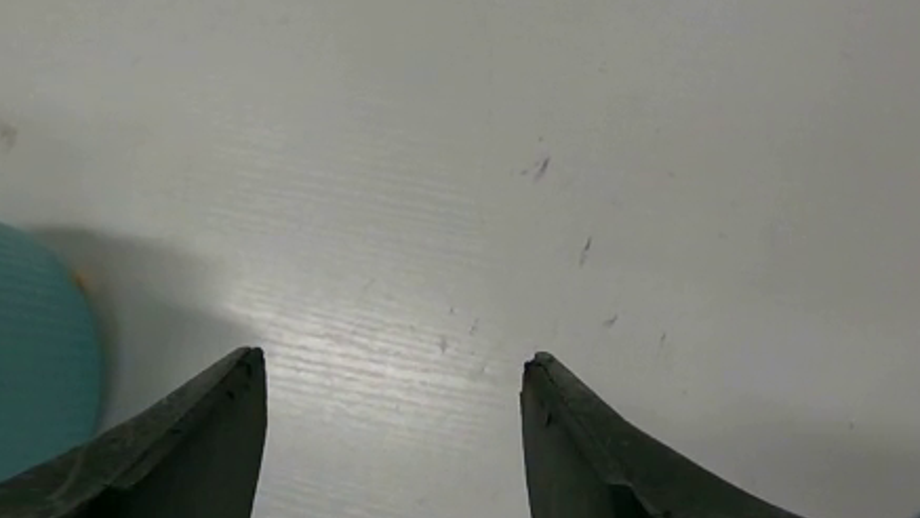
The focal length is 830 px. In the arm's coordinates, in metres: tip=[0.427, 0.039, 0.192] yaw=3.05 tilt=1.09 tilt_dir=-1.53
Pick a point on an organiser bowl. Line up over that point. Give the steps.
Organiser bowl: pixel (28, 375)
Spot straight below the gripper: (522, 404)
Error right in the picture ~ -0.167 m
Error up in the picture ~ 0.008 m
Picture right, in the arm's axes = (cos(yaw), sin(yaw)) = (cos(3.05), sin(3.05)) = (-0.996, 0.091)
Picture up, in the arm's axes = (-sin(yaw), cos(yaw)) = (-0.091, -0.996)
Move = error right * picture right + error up * picture up = -0.167 * (-0.996, 0.091) + 0.008 * (-0.091, -0.996) = (0.166, -0.023) m
Goal = tip + move = (0.427, 0.039) + (0.166, -0.023) = (0.593, 0.016) m
Length of the move = sqrt(0.166**2 + (-0.023)**2) = 0.168 m
Lined up already (within 0.02 m)? 0.168 >= 0.02, so no
